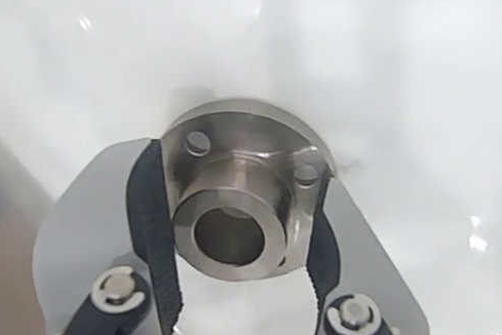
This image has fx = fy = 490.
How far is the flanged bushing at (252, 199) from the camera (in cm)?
13.3
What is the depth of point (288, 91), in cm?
12.8
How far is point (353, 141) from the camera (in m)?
0.132
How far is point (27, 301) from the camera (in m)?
0.144
